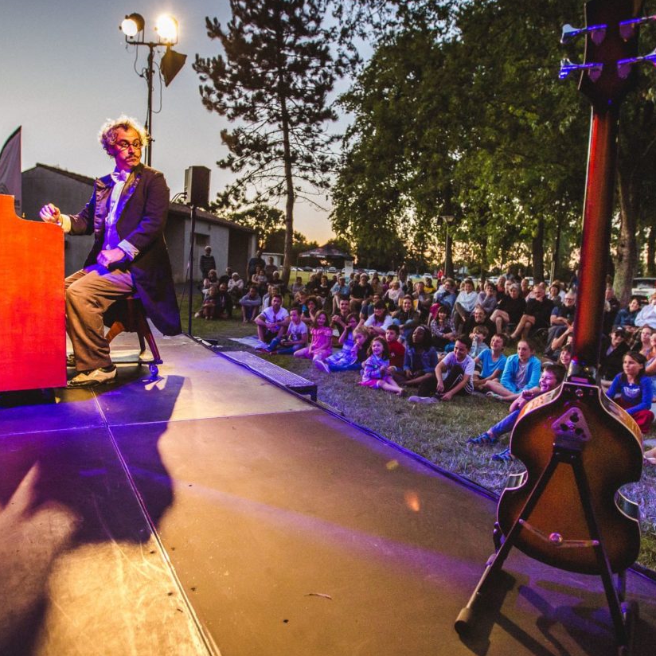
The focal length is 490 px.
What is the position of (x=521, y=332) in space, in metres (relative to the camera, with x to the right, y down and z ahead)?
(3.26, 0.07, 8.27)

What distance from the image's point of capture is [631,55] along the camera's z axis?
1284mm

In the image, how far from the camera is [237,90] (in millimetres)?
16885

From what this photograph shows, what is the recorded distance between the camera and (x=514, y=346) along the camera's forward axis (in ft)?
26.9

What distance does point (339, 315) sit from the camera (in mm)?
9461

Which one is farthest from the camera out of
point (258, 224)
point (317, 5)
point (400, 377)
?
point (258, 224)

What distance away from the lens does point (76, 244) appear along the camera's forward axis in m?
17.9

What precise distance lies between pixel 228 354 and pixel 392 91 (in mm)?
14491

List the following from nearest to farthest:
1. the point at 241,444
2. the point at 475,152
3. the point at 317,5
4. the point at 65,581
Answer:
the point at 65,581
the point at 241,444
the point at 475,152
the point at 317,5

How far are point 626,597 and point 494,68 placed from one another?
41.3 ft

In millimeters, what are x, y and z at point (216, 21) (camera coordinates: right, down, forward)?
(-3861, -10547, 16665)

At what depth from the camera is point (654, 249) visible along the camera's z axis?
81.6 ft

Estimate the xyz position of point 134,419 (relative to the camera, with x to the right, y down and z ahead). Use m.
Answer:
(-0.94, 0.45, 2.34)

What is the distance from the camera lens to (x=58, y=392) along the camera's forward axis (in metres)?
2.75

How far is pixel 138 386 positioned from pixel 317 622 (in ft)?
7.37

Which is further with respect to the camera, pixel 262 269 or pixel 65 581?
pixel 262 269

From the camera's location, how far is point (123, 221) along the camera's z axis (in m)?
3.08

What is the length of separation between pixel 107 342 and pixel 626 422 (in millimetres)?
2741

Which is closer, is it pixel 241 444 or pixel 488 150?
pixel 241 444

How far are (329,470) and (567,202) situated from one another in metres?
15.8

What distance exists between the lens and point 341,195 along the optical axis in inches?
766

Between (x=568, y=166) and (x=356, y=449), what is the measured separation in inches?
481

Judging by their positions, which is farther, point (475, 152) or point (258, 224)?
point (258, 224)
